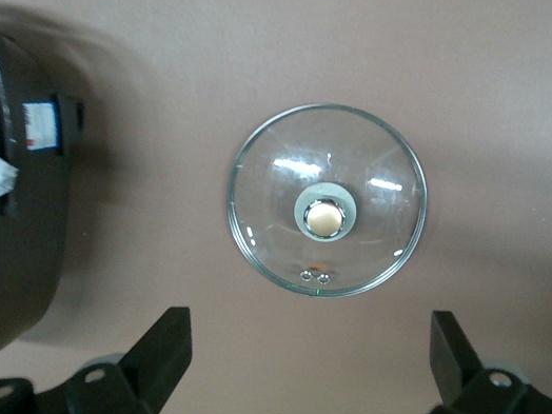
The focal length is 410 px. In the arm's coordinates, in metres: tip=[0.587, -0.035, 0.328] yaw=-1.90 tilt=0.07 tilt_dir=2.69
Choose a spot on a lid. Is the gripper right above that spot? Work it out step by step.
Lid: at (327, 200)
Where the gripper would land: (330, 192)
Gap right in the picture ≈ -0.003 m
Gap up in the picture ≈ -0.006 m
Picture right, in the arm's axes = (cos(yaw), sin(yaw)) = (cos(-1.90), sin(-1.90)) = (-0.323, -0.946)
Picture up, in the arm's axes = (-sin(yaw), cos(yaw)) = (0.946, -0.323)
Move = gap right × picture right + gap up × picture up = -0.003 × (-0.323, -0.946) + (-0.006) × (0.946, -0.323) = (-0.005, 0.005) m
Goal = tip + move = (0.587, -0.035) + (-0.005, 0.005) = (0.582, -0.030) m
Length of the move = √((-0.005)² + 0.005²) = 0.007 m
Lined up (within 0.02 m)? 0.007 < 0.02, so yes
